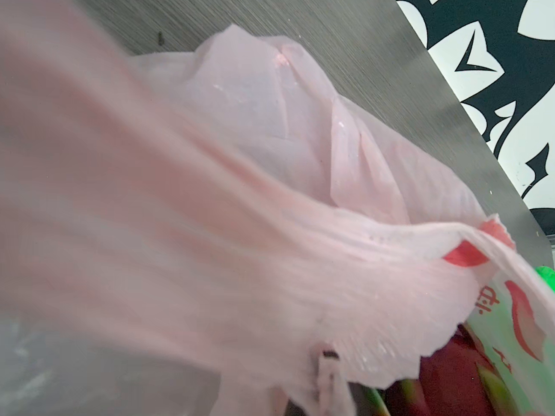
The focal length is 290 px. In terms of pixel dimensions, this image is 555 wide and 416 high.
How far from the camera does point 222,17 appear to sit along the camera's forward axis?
21.0 centimetres

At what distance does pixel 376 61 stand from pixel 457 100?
25.6 cm

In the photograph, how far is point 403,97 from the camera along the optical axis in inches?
14.07

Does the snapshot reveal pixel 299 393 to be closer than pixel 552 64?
Yes

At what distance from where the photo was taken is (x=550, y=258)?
26.36 inches

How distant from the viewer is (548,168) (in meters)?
0.570

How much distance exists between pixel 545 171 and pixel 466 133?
11.58 inches

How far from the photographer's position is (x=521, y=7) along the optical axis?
0.386 meters

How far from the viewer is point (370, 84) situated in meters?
0.314

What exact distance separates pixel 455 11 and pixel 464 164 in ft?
0.736

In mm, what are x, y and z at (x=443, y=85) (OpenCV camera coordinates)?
(284, -196, 459)

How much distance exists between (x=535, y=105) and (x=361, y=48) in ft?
1.374

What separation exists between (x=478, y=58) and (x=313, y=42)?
37.7 centimetres

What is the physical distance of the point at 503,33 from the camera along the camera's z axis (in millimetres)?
418

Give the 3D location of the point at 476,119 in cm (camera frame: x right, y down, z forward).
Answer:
(40.6, -16.9, 53.8)

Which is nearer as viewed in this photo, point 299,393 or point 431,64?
point 299,393

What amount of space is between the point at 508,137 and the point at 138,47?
0.677 meters

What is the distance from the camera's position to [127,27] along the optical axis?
17.0 centimetres

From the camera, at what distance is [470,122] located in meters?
0.504

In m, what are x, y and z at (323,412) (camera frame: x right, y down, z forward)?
(0.012, 0.047, 0.070)
